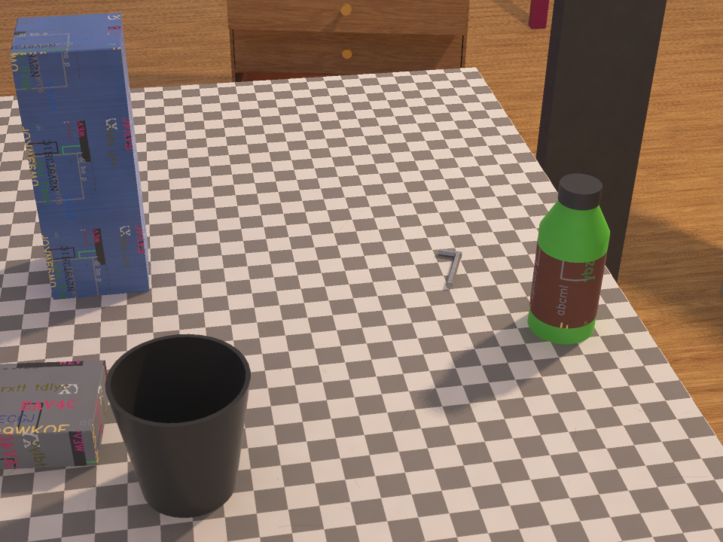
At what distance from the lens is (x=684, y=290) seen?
8.181 feet

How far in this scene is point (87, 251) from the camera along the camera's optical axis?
84.0cm

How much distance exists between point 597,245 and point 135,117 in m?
0.552

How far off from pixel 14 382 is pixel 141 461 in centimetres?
13.8

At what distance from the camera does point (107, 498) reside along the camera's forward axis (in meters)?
0.685

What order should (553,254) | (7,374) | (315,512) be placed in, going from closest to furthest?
(315,512)
(7,374)
(553,254)

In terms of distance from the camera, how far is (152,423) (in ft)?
2.017

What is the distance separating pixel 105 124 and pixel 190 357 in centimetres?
20.2

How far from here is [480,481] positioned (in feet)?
2.302

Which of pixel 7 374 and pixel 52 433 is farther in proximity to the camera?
pixel 7 374

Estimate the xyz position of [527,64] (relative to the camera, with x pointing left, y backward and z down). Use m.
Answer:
(-0.540, -3.546, -0.672)

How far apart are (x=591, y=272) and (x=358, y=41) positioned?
6.590 feet

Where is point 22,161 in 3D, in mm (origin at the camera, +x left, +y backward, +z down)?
(326, -1046, -105)

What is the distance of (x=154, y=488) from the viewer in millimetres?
658

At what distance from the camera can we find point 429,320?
2.770 ft

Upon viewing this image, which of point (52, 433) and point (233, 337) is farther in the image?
point (233, 337)

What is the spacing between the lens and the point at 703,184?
9.534 ft
